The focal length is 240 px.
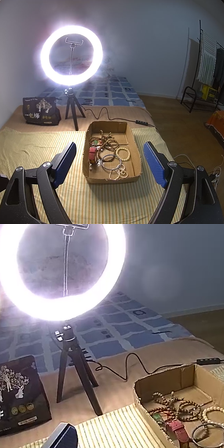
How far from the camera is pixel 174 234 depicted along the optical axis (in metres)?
1.79

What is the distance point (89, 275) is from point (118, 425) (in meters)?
0.31

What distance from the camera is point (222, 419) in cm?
41.7

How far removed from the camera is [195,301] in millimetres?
2068

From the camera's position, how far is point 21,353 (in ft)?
2.96

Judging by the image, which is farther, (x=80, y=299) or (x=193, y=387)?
(x=193, y=387)

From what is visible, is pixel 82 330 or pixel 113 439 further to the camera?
pixel 82 330

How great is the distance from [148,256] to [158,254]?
0.08m

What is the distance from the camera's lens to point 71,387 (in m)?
0.63

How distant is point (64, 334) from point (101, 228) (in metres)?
0.23

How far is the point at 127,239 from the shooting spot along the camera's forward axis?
1722 mm

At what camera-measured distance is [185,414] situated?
45.3cm

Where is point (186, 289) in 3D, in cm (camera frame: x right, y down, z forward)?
(64.8, -42.6, 200.2)

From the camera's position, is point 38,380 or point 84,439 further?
point 38,380

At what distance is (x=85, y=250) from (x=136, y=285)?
145.3 cm

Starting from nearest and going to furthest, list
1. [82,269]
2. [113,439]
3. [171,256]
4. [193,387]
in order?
[113,439]
[82,269]
[193,387]
[171,256]

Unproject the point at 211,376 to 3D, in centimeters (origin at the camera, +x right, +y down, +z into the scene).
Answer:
(21.5, 8.8, 47.7)

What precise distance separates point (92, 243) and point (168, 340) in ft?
1.58

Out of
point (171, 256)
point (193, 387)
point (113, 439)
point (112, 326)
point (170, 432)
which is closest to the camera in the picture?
point (170, 432)

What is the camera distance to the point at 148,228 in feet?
5.66

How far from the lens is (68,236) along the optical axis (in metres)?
0.42

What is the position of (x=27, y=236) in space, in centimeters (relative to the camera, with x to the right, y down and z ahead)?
(-16.1, -17.7, 38.1)

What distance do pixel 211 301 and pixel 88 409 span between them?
1934 millimetres
